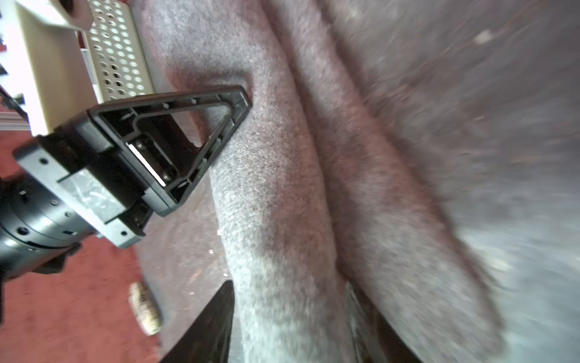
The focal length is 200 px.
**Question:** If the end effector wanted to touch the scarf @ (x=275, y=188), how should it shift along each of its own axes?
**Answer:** 0.7 cm left, 2.9 cm up and 4.3 cm forward

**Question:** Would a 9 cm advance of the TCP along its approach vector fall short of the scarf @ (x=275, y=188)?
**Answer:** no

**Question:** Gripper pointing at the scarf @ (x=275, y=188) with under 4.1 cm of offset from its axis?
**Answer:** yes

